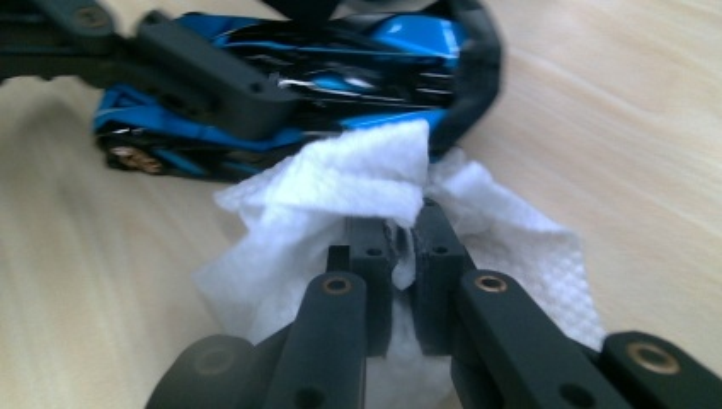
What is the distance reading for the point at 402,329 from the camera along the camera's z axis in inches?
3.13

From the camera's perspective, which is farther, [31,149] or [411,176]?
[31,149]

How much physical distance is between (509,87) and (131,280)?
151mm

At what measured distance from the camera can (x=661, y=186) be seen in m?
0.112

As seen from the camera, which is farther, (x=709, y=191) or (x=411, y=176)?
(x=709, y=191)

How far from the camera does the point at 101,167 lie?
15.0 centimetres

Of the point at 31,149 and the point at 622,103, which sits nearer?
the point at 622,103

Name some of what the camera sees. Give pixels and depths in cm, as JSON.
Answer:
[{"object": "crumpled white wipe", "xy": [341, 195], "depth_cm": 8.6}]

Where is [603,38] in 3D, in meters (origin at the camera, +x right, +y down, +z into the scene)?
(0.096, -0.065, 0.145)

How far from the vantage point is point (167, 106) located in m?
0.097

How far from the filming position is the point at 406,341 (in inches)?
3.14

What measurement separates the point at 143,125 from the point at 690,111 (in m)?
0.183

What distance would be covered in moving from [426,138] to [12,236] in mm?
159

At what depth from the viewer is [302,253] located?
9.1 centimetres

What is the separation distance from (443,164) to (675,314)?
0.072m

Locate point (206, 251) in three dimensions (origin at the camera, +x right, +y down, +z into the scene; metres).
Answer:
(-0.052, 0.016, 0.124)

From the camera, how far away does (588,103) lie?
0.430 feet

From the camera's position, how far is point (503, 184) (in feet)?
0.394
